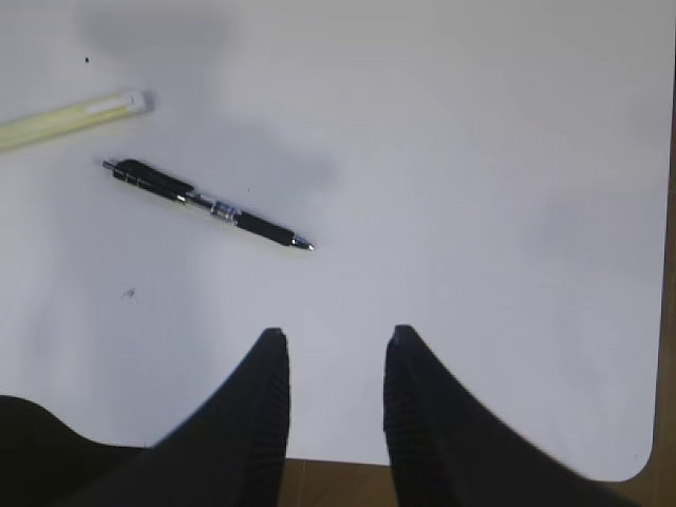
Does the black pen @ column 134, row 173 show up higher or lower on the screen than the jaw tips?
In the picture, the black pen @ column 134, row 173 appears higher than the jaw tips.

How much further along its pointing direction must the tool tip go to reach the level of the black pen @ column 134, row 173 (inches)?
Estimated 8.9 in.

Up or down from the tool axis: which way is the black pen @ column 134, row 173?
It's down in the gripper's frame.

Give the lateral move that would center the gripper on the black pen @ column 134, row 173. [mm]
Looks like 125 mm left.

